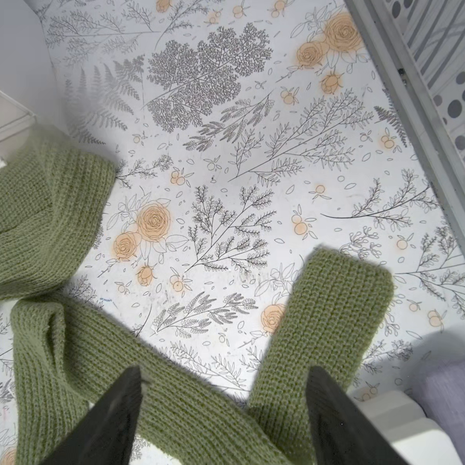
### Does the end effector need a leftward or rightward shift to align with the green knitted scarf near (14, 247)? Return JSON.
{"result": "left"}

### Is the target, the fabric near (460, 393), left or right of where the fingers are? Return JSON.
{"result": "right"}

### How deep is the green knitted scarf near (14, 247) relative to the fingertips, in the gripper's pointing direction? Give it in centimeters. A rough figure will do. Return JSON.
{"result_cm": 20}

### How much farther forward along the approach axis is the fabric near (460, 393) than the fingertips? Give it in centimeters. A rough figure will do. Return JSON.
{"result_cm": 7}

